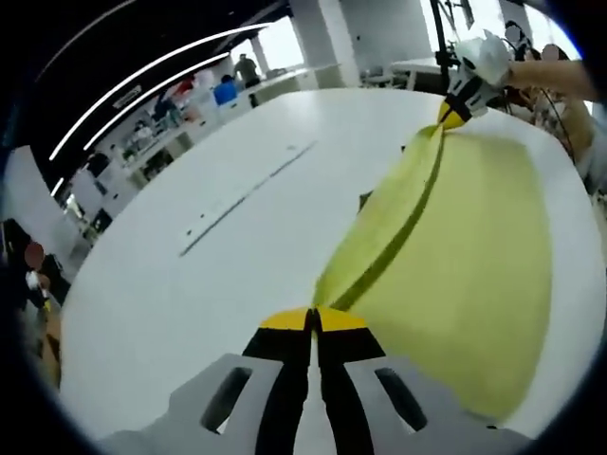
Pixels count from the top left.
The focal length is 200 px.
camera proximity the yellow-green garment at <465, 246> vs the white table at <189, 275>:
The yellow-green garment.
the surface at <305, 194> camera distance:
0.244 m.
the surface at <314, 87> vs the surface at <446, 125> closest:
The surface at <446, 125>.
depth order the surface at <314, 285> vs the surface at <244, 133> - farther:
The surface at <244, 133>.
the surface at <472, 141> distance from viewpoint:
0.229 m.
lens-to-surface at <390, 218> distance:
0.179 m.
